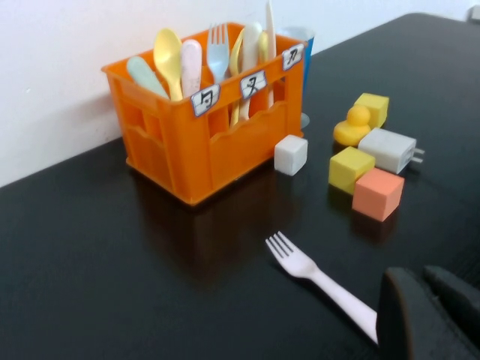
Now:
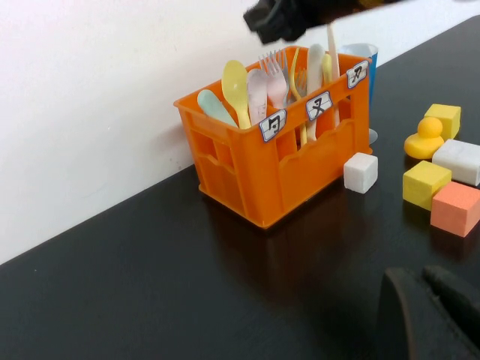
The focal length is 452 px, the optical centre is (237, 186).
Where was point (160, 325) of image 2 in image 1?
[73, 302]
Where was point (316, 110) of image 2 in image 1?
[251, 89]
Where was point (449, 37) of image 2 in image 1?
[384, 31]
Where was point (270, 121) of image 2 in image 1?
[202, 95]
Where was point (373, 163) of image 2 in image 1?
[303, 146]
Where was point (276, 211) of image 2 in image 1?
[205, 188]
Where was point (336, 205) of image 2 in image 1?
[265, 185]
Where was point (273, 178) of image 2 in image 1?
[203, 155]
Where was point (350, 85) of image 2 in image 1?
[285, 67]
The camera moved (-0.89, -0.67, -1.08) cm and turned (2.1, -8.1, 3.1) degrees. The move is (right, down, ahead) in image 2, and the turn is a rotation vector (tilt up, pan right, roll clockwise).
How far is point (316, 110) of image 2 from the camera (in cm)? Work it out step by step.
Match in image 1: (251, 89)
Lens distortion: small
With the camera's turn undone = (251, 89) rotated by (-2.1, 8.1, -3.1) degrees = (310, 103)
Disparity in y = 103 - 110 = -7 px, too small to triangulate
Estimated depth ~ 50.0 cm
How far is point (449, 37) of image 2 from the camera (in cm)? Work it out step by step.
Match in image 1: (384, 31)
Lens distortion: small
With the camera's turn undone = (384, 31) rotated by (-2.1, 8.1, -3.1) degrees = (447, 31)
Disparity in y = 31 - 37 = -6 px, too small to triangulate
Estimated depth ~ 89.5 cm
